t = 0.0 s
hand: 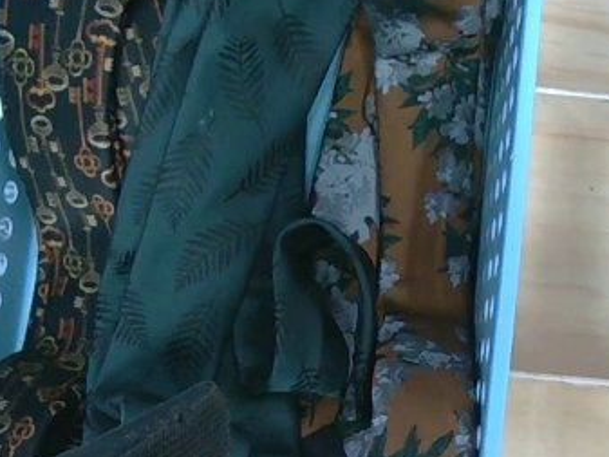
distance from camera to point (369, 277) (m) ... 0.30
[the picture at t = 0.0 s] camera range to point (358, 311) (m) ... 0.31
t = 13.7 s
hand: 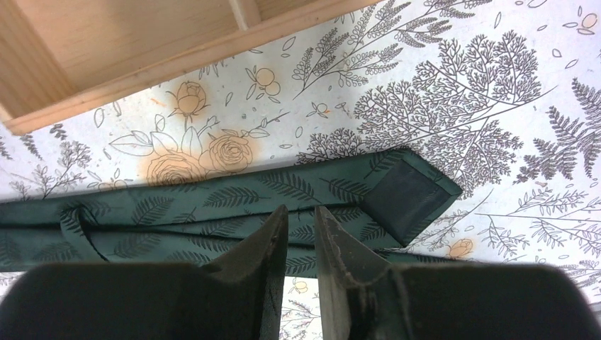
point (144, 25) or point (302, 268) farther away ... point (302, 268)
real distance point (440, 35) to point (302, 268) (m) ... 0.18
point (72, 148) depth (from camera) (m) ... 0.19
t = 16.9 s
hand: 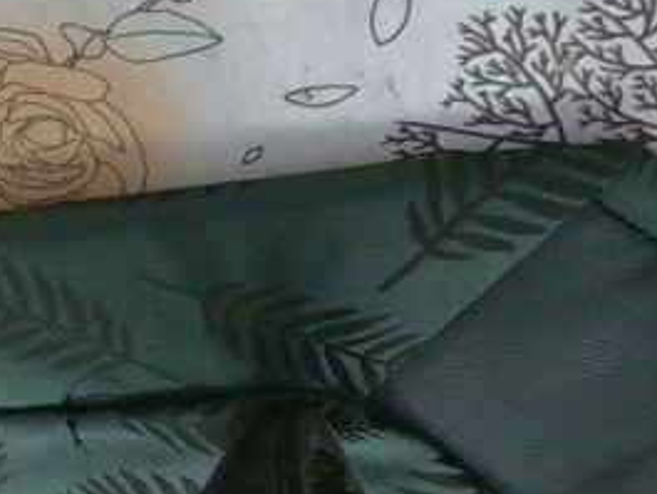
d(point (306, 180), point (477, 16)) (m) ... 0.03
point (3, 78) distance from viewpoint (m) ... 0.12
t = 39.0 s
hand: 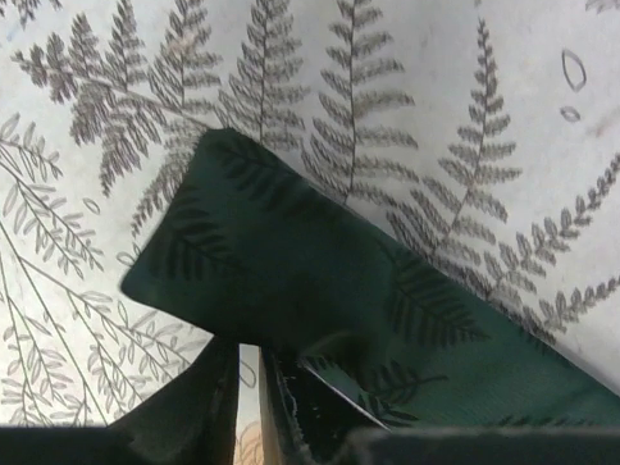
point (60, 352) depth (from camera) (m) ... 0.16
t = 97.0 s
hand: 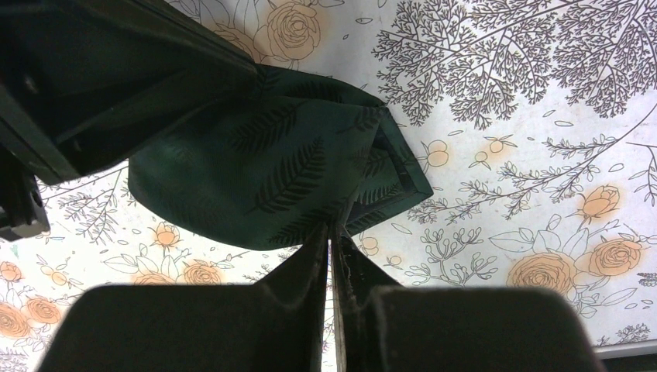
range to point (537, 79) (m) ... 0.16
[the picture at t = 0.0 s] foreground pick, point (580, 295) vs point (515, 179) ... point (515, 179)
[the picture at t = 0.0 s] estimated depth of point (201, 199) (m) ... 0.31
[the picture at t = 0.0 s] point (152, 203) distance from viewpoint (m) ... 0.31
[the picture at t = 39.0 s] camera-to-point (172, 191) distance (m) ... 0.14
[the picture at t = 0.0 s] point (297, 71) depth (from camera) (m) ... 0.31
